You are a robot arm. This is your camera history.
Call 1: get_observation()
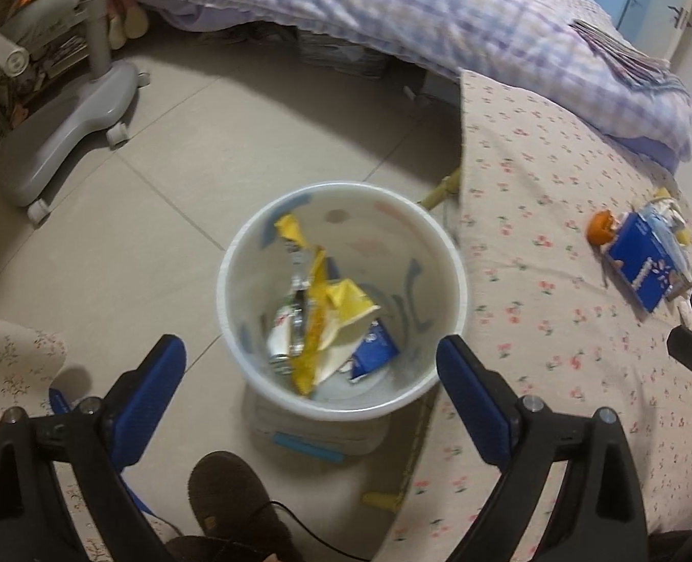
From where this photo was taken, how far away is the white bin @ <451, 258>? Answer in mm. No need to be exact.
233 mm
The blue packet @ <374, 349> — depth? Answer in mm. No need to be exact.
363 mm
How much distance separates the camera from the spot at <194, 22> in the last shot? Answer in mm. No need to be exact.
655 mm
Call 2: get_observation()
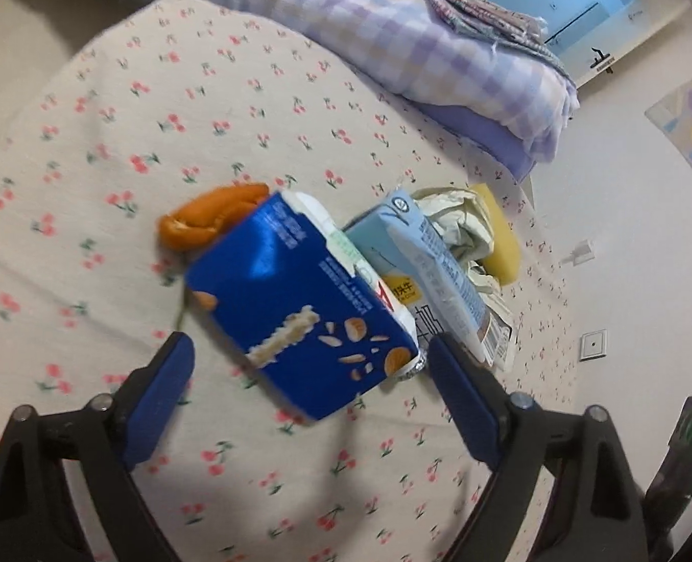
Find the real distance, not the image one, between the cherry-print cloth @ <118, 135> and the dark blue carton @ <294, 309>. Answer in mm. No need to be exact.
141 mm
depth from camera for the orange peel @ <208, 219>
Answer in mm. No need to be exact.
134 mm
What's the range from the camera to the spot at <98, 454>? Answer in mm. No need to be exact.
46 mm
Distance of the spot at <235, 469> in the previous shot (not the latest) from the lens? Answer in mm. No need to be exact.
374 mm
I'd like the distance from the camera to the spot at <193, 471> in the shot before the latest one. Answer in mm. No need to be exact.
363 mm
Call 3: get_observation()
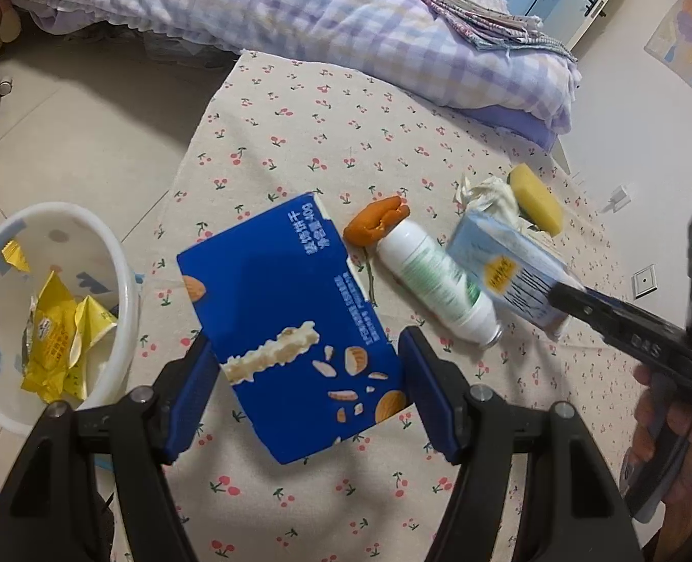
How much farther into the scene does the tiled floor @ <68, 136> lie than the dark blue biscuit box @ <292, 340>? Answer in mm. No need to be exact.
356 mm
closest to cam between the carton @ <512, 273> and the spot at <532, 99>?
the carton @ <512, 273>
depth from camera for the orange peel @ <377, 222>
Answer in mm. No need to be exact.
232 mm
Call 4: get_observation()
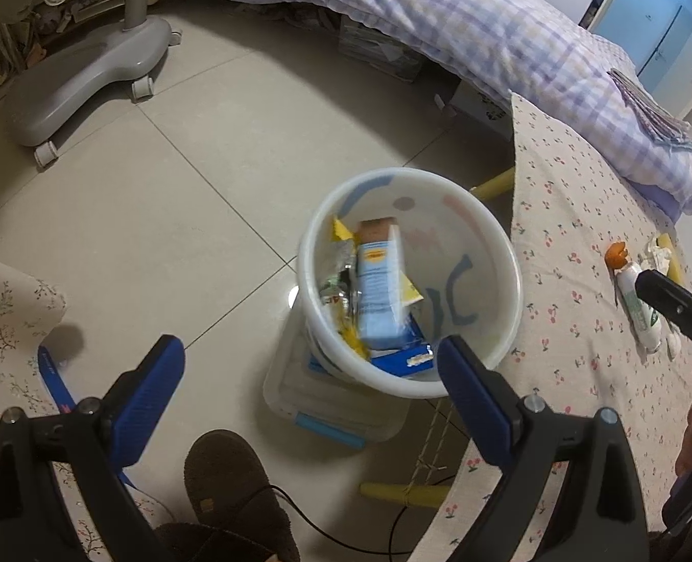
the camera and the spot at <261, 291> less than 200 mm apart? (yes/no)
no
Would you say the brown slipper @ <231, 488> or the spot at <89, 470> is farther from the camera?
the brown slipper @ <231, 488>
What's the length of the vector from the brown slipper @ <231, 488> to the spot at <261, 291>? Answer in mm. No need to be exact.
312 mm
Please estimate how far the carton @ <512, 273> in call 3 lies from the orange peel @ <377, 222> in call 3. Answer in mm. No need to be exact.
111 mm
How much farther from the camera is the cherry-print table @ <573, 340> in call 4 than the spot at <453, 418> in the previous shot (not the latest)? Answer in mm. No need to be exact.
155 mm
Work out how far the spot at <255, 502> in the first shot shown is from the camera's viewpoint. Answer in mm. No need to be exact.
349 mm
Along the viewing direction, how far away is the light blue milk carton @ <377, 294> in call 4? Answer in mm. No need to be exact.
269 mm
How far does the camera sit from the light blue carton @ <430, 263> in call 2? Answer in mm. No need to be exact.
160 mm
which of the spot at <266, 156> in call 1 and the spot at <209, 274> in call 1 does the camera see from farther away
the spot at <266, 156> in call 1
